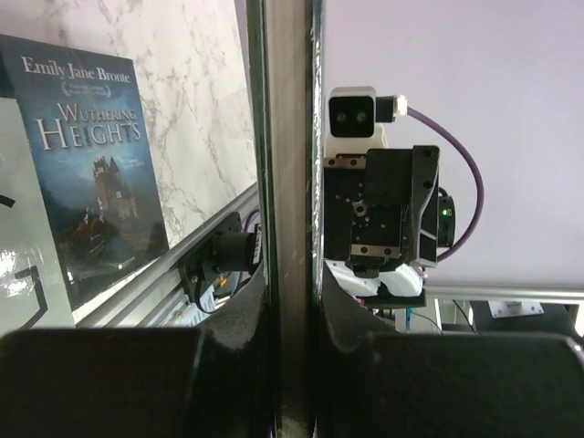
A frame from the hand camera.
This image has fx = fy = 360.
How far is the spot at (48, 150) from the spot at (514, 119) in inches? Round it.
roughly 29 inches
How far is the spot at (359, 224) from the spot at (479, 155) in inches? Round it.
roughly 21 inches
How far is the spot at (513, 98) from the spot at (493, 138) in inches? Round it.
roughly 3 inches
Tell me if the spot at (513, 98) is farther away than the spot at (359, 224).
yes
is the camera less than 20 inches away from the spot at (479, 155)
no
